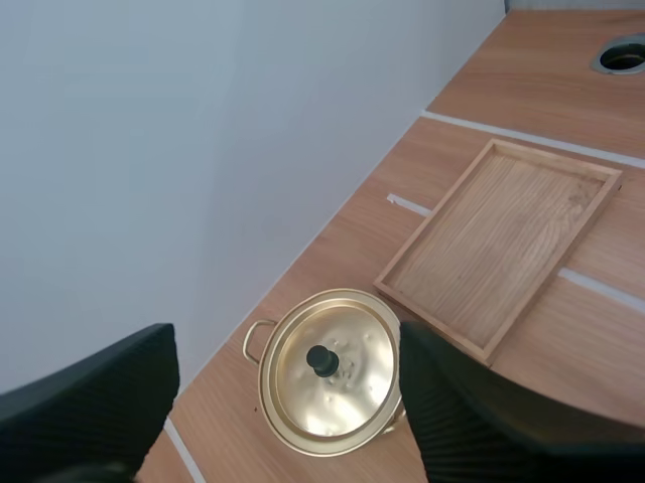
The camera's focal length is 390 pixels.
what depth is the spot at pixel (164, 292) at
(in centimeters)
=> 46.7
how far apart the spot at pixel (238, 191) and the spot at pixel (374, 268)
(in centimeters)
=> 20.2
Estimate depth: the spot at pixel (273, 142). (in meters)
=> 0.482
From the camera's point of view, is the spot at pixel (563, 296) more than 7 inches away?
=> yes
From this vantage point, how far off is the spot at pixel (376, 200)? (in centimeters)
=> 58.9
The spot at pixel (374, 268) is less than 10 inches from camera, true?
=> no
